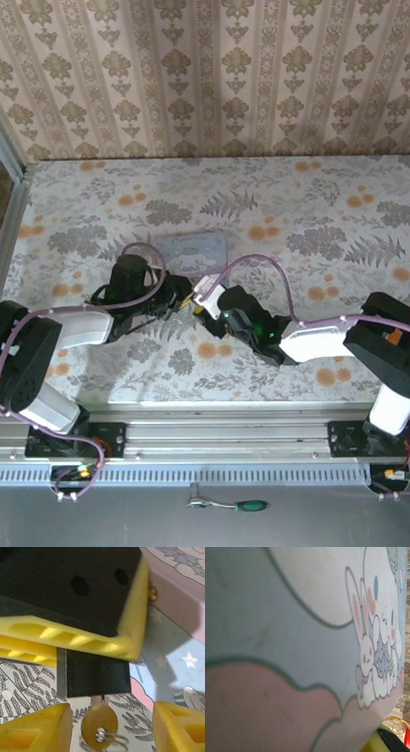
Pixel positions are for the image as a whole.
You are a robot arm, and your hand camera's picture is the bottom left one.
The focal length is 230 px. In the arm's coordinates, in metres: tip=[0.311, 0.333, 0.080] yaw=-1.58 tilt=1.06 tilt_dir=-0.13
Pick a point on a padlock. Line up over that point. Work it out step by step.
Padlock: pixel (96, 673)
Going straight down, the gripper lands at: (112, 714)
Error right in the picture ≈ -0.009 m
Error up in the picture ≈ 0.012 m
Picture right, in the arm's axes = (cos(yaw), sin(yaw)) = (cos(-1.58), sin(-1.58)) = (-0.009, -1.000)
Picture up, in the arm's axes = (-sin(yaw), cos(yaw)) = (1.000, -0.009)
Move = error right × picture right + error up × picture up = -0.009 × (-0.009, -1.000) + 0.012 × (1.000, -0.009) = (0.012, 0.009) m
Goal = tip + move = (0.311, 0.333) + (0.012, 0.009) = (0.323, 0.342) m
Distance to move = √(0.012² + 0.009²) = 0.015 m
Lined up before the move (within 0.02 m)? 0.015 < 0.02, so yes
